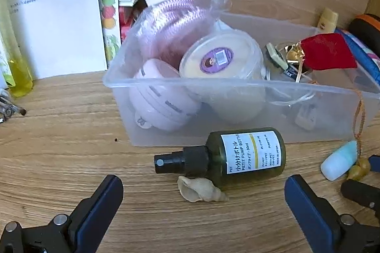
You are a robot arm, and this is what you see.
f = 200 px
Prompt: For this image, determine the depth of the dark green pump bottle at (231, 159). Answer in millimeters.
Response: 129 mm

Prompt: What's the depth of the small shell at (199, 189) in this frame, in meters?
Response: 0.137 m

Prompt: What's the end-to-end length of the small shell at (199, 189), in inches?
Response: 1.3 in

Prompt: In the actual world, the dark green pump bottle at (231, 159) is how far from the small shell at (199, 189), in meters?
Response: 0.032 m

